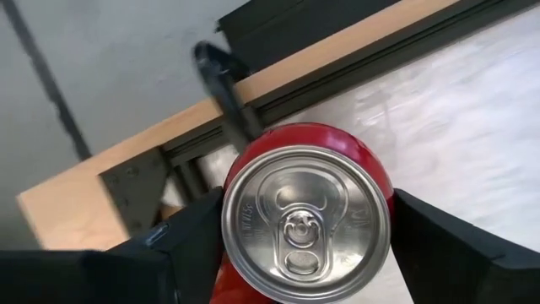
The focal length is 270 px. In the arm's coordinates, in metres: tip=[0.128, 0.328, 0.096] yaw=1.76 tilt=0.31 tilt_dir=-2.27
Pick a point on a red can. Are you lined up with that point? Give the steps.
Red can: at (305, 221)
Going straight down, the gripper lands at: (297, 202)
Error right in the picture ≈ 0.005 m
Error up in the picture ≈ -0.001 m
Picture right, in the arm's axes = (cos(yaw), sin(yaw)) = (cos(1.76), sin(1.76)) = (-0.188, 0.982)
Picture up, in the arm's axes = (-sin(yaw), cos(yaw)) = (-0.982, -0.188)
Move = error right · picture right + error up · picture up = 0.005 · (-0.188, 0.982) + (-0.001) · (-0.982, -0.188) = (0.000, 0.005) m
Goal = tip + move = (0.128, 0.328) + (0.000, 0.005) = (0.128, 0.333) m
Distance to move = √(0.000² + 0.005²) = 0.005 m
Lined up (within 0.02 m)? 0.005 < 0.02, so yes
